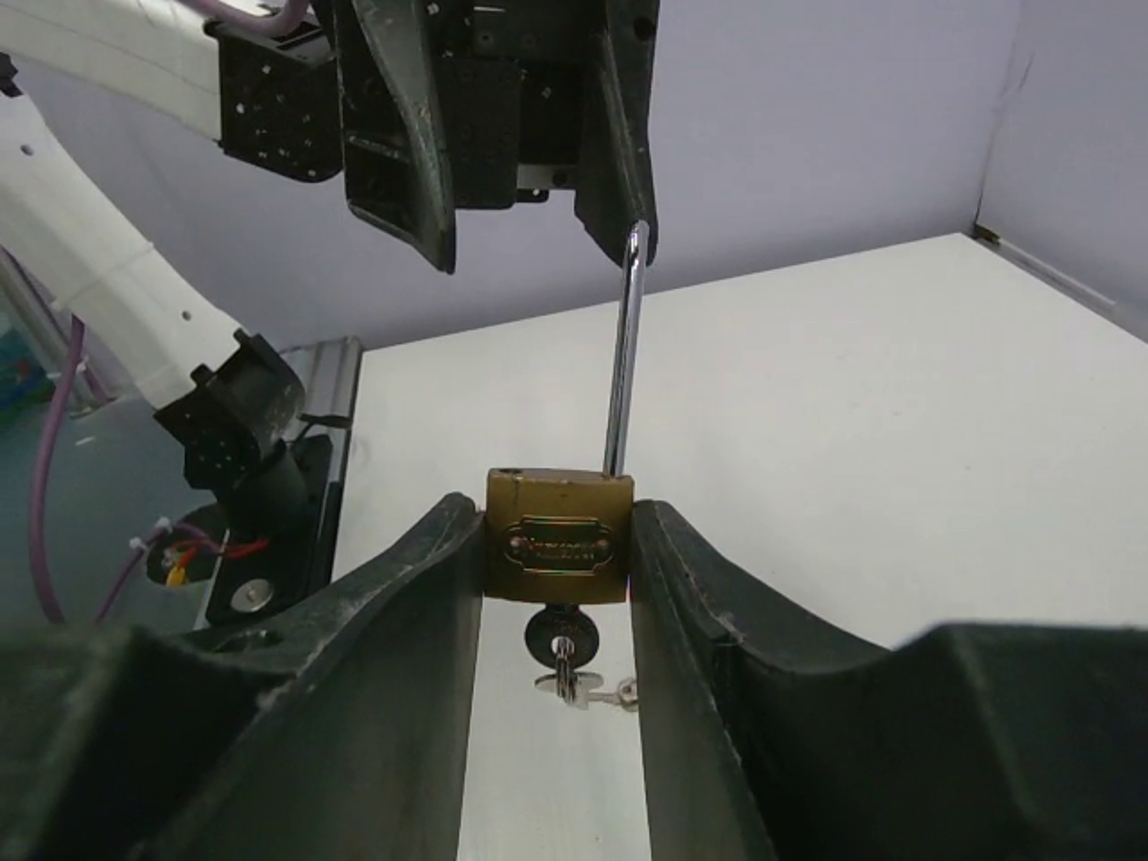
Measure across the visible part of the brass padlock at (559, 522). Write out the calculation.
Physical size ≈ 2.6 cm
Edge pixels: (557, 603), (561, 471)
Apparent size = √((561 − 557)² + (603 − 471)²) = 132 px
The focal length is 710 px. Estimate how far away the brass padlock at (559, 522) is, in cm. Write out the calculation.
Depth = focal length × physical size ÷ apparent size = 710 × 2.6 ÷ 132 = 14.0 cm
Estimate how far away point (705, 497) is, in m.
0.522
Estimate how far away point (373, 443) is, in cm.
63.4
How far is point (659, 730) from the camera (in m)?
0.103
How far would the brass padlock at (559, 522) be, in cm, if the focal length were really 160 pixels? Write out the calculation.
Depth = focal length × physical size ÷ apparent size = 160 × 2.6 ÷ 132 = 3.2 cm
